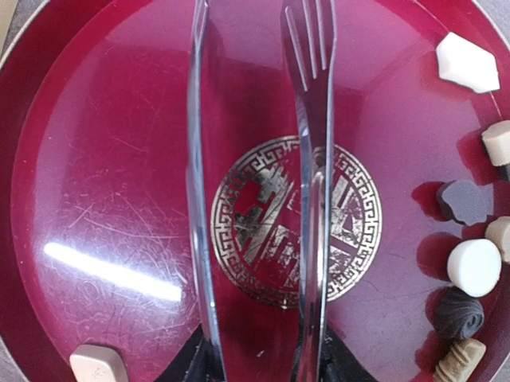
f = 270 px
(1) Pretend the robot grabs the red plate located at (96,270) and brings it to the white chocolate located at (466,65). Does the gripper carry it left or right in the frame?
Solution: Right
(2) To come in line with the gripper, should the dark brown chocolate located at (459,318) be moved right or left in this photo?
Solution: Left
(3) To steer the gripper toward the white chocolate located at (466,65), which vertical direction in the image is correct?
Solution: Up
